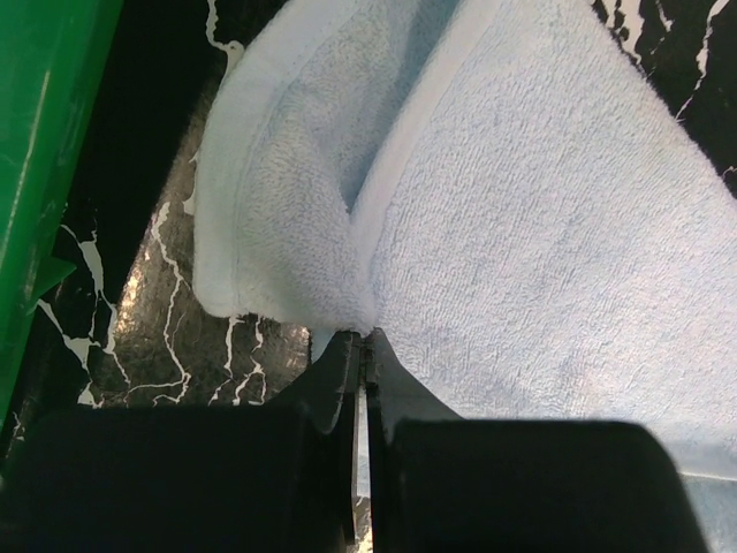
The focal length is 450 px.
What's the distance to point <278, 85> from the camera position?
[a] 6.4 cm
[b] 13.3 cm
b
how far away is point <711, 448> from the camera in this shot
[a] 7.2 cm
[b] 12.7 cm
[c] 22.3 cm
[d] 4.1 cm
c
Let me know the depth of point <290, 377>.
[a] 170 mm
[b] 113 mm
a
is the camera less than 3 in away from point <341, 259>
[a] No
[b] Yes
a
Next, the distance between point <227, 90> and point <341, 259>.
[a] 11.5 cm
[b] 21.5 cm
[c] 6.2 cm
c
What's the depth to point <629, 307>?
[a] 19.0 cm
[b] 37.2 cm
a
